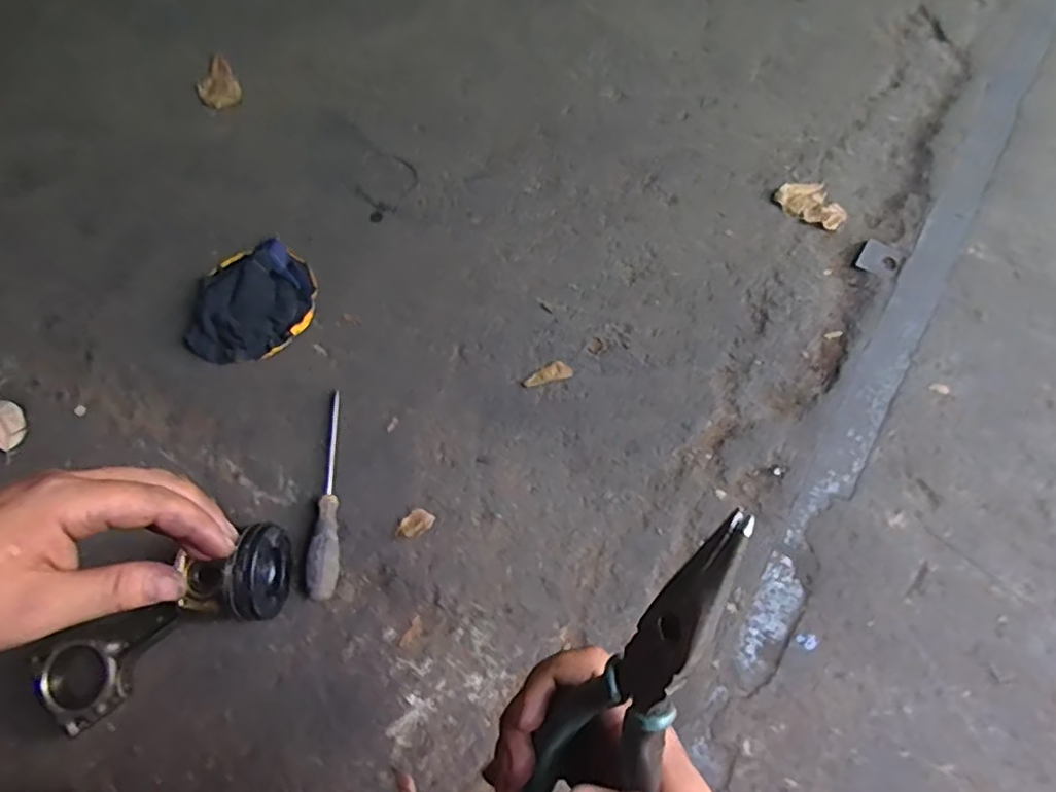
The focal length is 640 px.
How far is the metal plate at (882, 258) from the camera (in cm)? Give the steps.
Edges: (860, 249), (902, 265)
True span across the view ≈ 5.7 cm
Span in pixels = √((902 - 860)² + (265 - 249)²) = 45 px
Depth = focal length × true span / span in pixels = 640 × 5.7 / 45 = 81.1 cm
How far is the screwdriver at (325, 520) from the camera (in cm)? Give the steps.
Edges: (332, 393), (332, 596)
True span across the view ≈ 22.7 cm
Span in pixels = 596 - 393 = 203 px
Depth = focal length × true span / span in pixels = 640 × 22.7 / 203 = 71.6 cm
